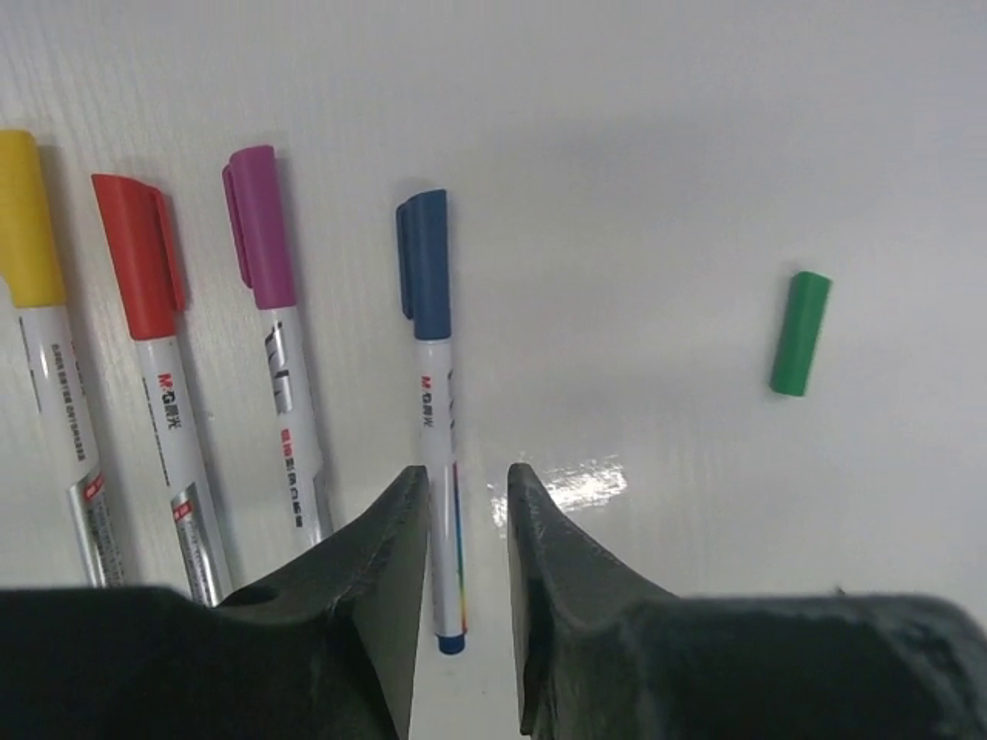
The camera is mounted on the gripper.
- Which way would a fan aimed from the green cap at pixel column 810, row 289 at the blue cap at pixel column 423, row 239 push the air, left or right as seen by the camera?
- left
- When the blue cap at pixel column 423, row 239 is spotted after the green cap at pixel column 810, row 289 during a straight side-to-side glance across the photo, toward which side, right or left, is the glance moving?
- left
